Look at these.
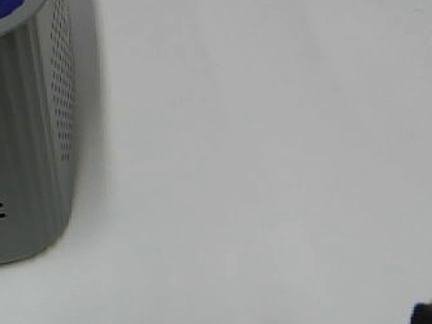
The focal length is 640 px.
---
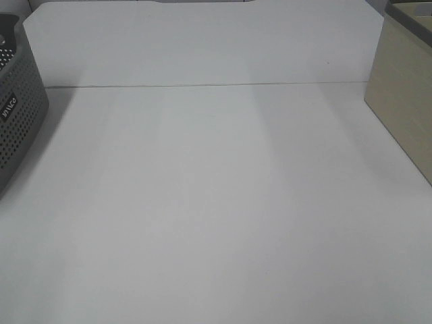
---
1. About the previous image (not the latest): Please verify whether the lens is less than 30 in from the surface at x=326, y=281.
yes
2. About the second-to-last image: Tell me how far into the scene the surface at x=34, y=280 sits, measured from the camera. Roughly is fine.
16 in
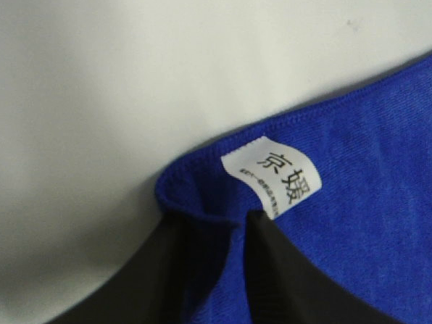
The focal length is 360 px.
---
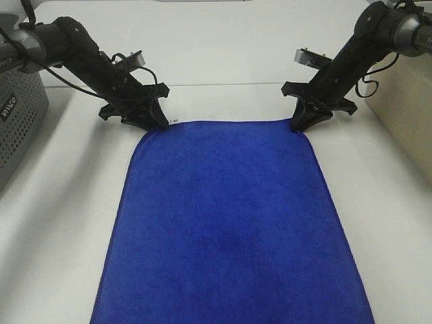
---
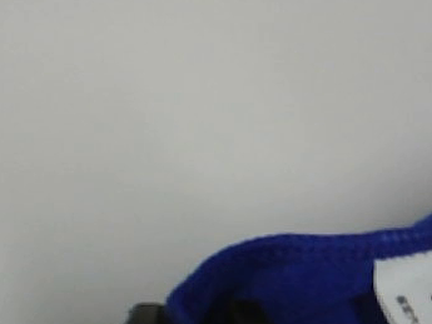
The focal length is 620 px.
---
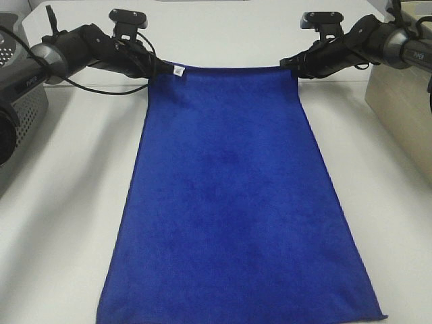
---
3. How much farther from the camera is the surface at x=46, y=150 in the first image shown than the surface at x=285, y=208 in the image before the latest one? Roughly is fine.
6 in
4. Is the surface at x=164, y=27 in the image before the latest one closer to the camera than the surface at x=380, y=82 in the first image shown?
yes
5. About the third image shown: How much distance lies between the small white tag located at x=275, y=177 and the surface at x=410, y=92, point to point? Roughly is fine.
4 in
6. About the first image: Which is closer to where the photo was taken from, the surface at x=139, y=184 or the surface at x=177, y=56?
the surface at x=139, y=184
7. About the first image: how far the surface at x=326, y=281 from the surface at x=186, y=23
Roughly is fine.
12 in
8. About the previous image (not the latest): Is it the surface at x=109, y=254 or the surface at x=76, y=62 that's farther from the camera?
the surface at x=76, y=62
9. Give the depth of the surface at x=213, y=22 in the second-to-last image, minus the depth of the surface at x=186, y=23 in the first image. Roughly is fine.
-14 in
